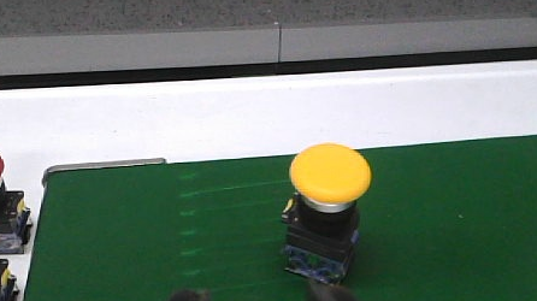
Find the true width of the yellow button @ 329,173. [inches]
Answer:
Approx. 1.5 inches.
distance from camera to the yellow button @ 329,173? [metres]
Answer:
Approx. 0.283 metres.
